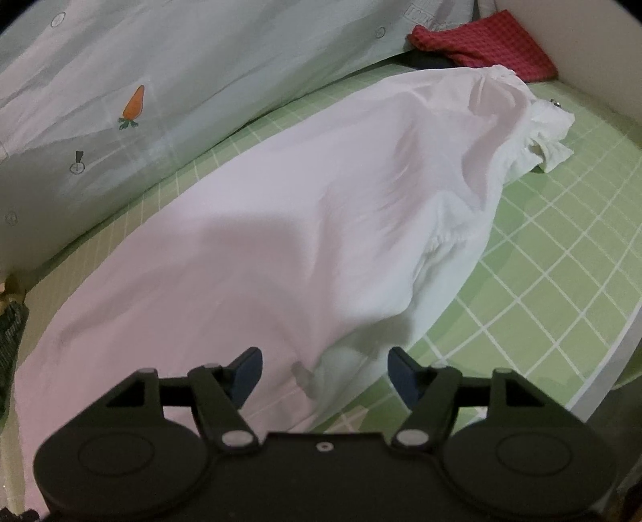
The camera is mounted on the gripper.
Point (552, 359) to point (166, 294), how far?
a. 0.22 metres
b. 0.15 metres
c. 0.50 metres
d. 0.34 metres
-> d
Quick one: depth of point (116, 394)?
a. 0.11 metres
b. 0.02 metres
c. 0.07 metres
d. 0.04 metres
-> c
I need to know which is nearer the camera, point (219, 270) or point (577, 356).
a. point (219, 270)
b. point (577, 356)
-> b
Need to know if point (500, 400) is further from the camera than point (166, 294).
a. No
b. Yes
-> a
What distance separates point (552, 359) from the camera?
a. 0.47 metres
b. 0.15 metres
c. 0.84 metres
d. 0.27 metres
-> b
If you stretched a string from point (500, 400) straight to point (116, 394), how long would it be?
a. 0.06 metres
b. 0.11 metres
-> b
